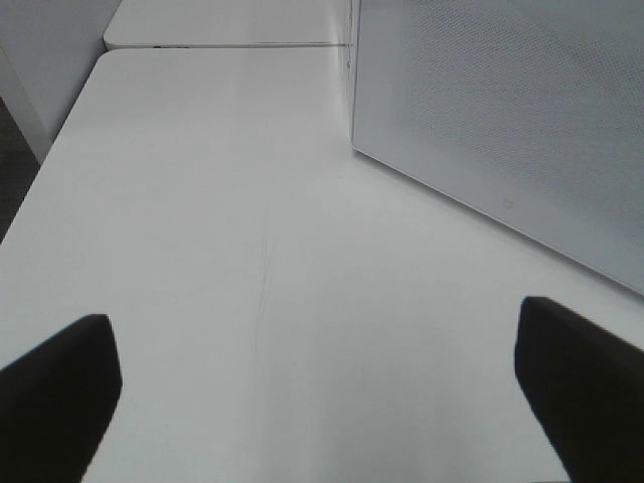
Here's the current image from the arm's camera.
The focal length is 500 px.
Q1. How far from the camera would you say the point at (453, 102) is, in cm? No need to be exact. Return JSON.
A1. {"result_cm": 41}

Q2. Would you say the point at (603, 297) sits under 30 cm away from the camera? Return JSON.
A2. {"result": false}

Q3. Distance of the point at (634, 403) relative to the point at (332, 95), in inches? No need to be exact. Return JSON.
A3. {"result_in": 24}

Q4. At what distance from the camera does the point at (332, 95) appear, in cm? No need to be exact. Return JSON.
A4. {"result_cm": 65}

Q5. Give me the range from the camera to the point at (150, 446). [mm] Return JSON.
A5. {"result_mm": 353}

